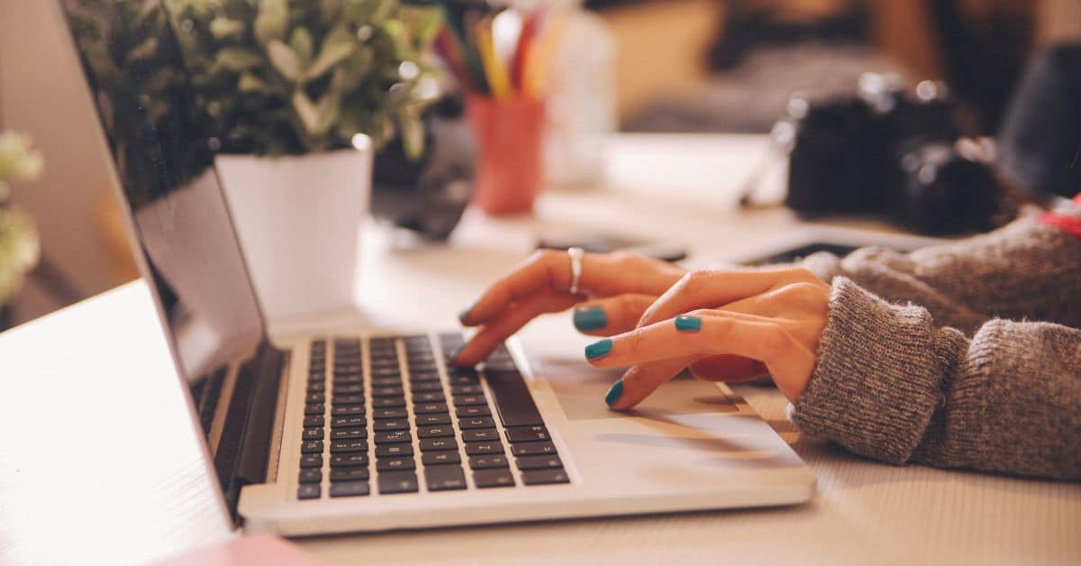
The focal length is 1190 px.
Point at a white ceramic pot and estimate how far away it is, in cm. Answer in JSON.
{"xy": [301, 226], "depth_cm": 74.5}
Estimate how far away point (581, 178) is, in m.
1.141
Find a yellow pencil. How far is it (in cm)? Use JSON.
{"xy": [544, 53], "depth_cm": 101.1}
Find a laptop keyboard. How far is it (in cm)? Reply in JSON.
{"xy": [418, 421], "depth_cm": 58.0}
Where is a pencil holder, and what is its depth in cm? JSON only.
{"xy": [507, 152], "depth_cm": 100.9}
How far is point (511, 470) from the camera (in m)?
0.538
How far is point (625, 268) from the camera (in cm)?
67.4
